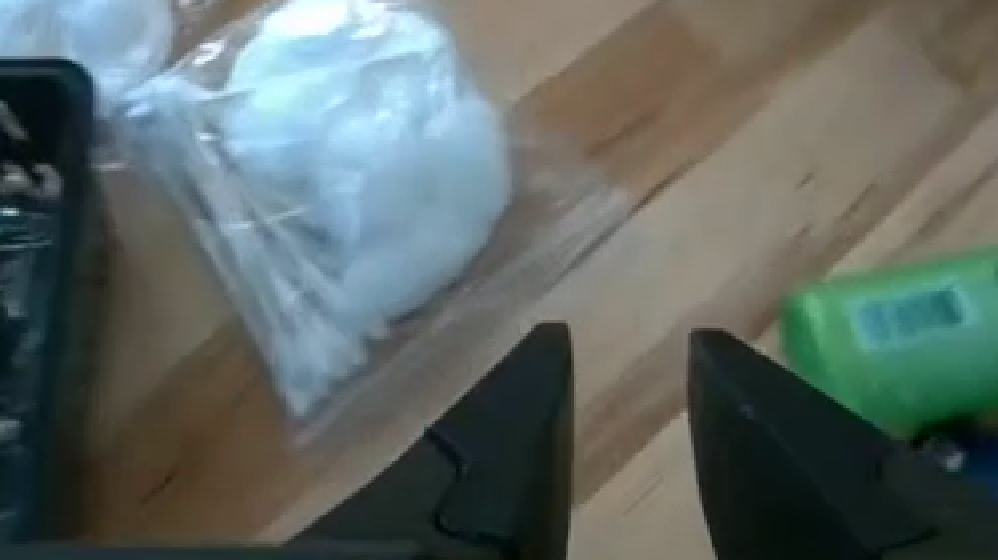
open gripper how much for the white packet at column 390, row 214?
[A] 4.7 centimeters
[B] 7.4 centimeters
B

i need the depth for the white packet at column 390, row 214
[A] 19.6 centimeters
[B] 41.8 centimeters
A

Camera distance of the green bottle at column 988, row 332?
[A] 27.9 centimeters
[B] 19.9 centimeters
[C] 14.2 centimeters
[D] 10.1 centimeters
B

